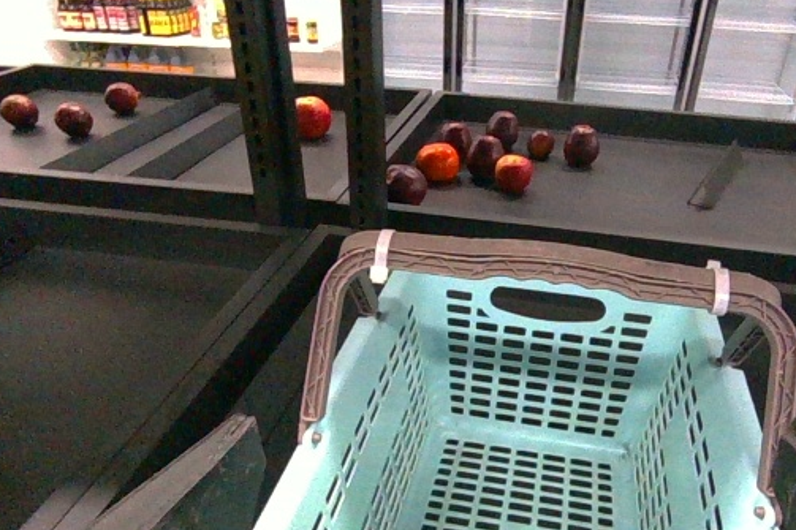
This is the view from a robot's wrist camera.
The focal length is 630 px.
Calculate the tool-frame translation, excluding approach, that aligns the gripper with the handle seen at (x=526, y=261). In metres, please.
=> right: 0.032 m, down: 0.096 m
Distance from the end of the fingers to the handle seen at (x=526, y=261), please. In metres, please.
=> 0.274 m
